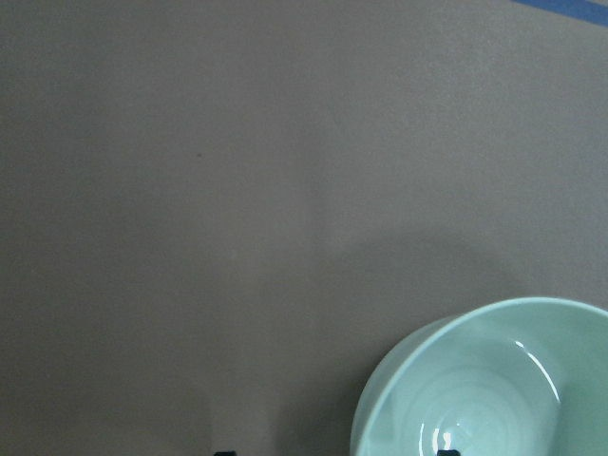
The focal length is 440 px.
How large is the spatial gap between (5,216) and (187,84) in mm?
82

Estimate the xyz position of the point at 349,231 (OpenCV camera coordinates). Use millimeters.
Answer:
(18, 0, 175)

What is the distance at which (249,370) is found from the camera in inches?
6.54

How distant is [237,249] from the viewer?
16.9 centimetres

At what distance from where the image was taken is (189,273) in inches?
6.54

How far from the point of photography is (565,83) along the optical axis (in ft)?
0.630

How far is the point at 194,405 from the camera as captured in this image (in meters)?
0.163

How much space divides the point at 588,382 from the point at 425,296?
6.5cm

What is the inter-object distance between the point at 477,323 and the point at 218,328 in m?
0.098

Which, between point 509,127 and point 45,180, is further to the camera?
point 509,127

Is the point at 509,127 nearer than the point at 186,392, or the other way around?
the point at 186,392

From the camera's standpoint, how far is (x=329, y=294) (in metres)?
0.172

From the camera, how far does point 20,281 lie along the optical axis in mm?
158

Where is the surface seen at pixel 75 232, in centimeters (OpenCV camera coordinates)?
(-8.4, 0.1, 16.2)

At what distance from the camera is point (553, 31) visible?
0.193 meters

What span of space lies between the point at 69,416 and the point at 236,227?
0.090 meters

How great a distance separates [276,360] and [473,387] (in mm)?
77

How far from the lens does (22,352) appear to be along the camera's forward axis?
0.157m

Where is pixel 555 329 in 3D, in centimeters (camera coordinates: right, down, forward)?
(9.0, 3.6, 15.9)
